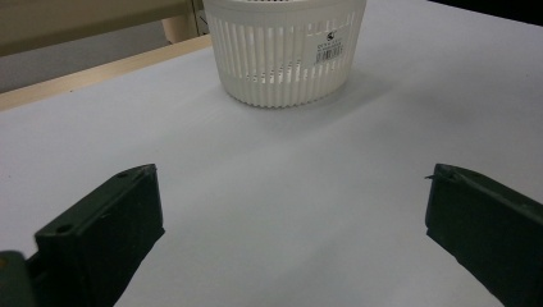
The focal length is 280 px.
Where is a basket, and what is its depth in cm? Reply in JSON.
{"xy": [286, 49], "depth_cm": 24.1}
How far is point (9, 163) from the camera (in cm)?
24.1
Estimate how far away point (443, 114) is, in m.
0.28
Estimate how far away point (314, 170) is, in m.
0.23
